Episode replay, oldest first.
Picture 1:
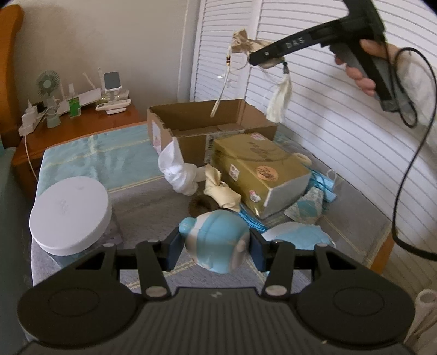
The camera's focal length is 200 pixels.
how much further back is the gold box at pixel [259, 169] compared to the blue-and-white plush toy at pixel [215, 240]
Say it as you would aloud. fourteen centimetres
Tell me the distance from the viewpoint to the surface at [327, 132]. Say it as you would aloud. forty-one centimetres
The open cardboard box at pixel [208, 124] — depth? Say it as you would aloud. forty-five centimetres
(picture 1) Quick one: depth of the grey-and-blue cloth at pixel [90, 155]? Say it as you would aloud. thirty-four centimetres
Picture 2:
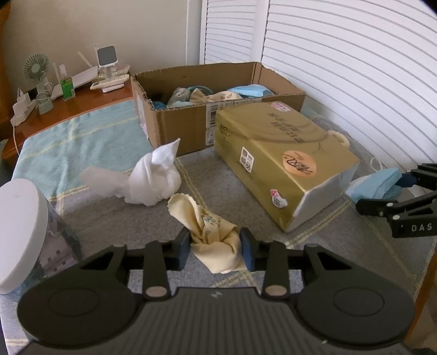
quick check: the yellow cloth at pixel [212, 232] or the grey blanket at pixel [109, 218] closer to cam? the yellow cloth
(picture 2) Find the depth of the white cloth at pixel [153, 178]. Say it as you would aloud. seventeen centimetres
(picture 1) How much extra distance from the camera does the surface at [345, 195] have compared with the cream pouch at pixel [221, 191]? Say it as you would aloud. seven centimetres
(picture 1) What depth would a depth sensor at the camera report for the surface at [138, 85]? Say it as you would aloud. eighty-four centimetres
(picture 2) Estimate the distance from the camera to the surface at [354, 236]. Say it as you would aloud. seventeen centimetres
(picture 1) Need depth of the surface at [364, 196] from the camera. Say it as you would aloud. thirty-six centimetres
